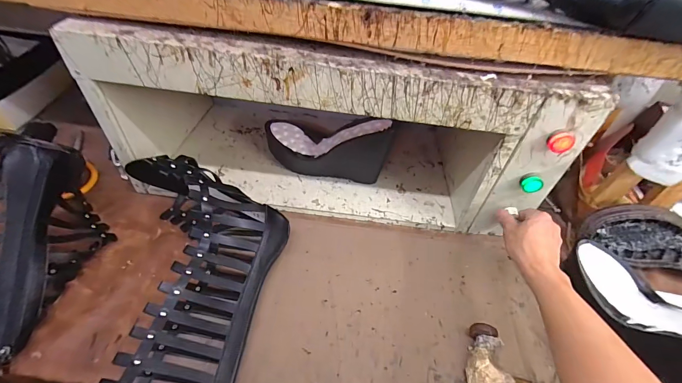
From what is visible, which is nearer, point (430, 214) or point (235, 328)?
point (235, 328)

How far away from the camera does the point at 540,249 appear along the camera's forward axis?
1.407ft

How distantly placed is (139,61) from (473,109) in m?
0.415

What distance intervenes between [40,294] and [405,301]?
481 mm

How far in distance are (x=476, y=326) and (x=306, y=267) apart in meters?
0.254

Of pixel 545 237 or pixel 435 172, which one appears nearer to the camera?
pixel 545 237

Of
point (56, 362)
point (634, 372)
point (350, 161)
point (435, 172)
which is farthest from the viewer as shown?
point (435, 172)

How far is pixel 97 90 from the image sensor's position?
17.39 inches

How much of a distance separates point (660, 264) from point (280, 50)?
67.2 centimetres

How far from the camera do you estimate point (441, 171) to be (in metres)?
0.679

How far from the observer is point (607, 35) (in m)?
0.358

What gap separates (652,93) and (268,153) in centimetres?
71.3

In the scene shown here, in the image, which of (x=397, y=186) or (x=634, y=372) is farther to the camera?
(x=397, y=186)

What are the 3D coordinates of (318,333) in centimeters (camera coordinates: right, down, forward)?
(-3.0, 19.3, 44.6)

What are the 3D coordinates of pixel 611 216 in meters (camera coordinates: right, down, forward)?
(0.423, 0.040, 0.515)

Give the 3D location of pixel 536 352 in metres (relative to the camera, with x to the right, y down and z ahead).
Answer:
(0.264, 0.217, 0.444)

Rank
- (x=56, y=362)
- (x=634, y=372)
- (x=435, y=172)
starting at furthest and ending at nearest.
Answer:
(x=435, y=172) → (x=56, y=362) → (x=634, y=372)

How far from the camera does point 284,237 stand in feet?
1.646

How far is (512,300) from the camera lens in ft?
1.629

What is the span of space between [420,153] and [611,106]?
0.358 meters

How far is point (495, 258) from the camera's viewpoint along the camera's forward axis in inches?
21.49

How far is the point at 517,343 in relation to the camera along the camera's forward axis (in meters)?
0.453

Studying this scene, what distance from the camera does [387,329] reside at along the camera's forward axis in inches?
17.96
